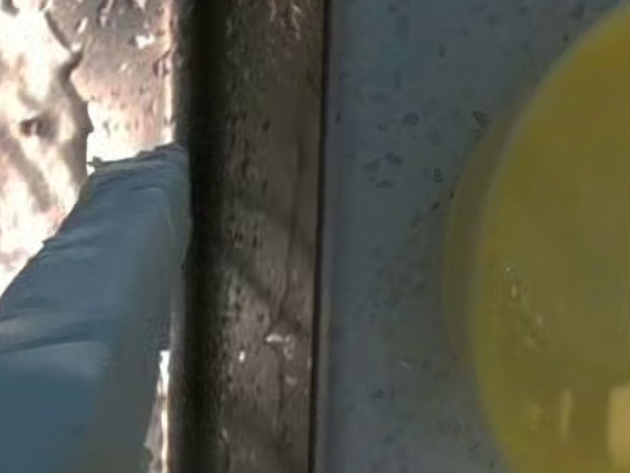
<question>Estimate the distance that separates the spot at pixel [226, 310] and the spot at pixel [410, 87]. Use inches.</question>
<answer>6.4</answer>
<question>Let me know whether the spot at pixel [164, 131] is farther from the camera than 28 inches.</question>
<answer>no</answer>
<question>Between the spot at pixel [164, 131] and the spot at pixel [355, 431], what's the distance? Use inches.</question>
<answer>9.3</answer>
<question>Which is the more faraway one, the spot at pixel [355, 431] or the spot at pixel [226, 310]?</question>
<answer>spot at pixel [226, 310]</answer>
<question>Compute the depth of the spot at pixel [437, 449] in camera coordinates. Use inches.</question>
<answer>8.0</answer>
